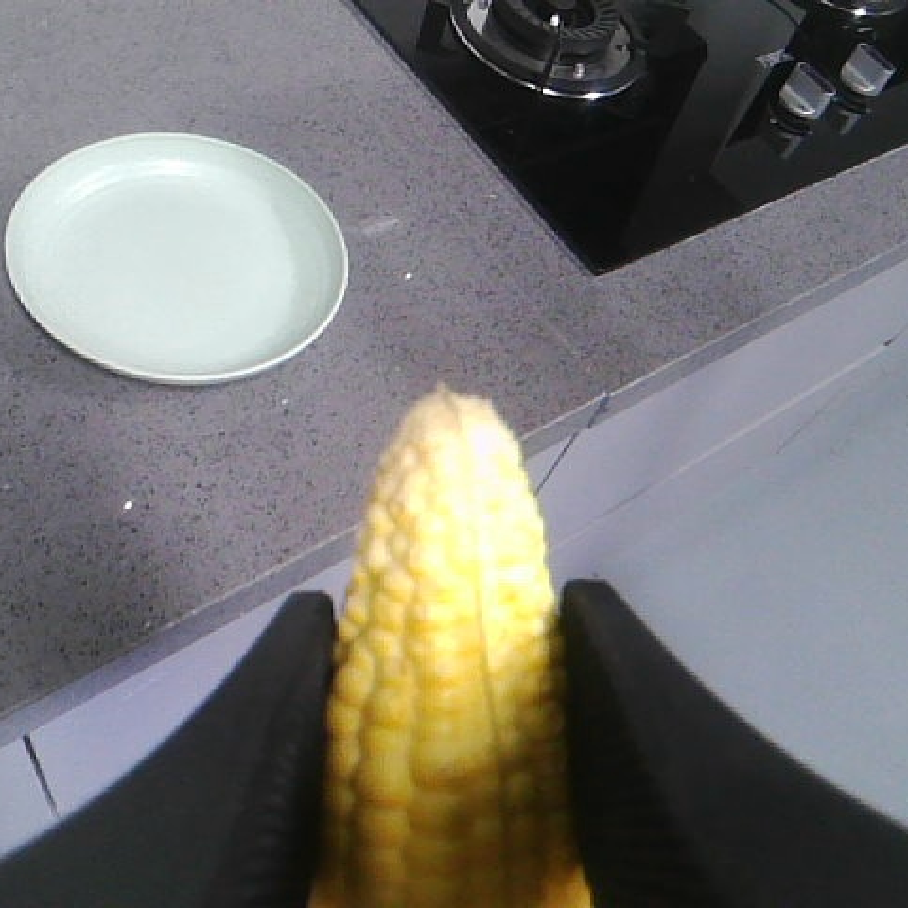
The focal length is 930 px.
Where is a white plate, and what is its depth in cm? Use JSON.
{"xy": [174, 256], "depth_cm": 55.9}
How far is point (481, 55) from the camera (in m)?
0.751
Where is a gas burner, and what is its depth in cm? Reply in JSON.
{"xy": [566, 48], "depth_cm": 74.7}
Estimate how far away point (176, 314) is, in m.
0.543
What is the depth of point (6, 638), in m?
0.427
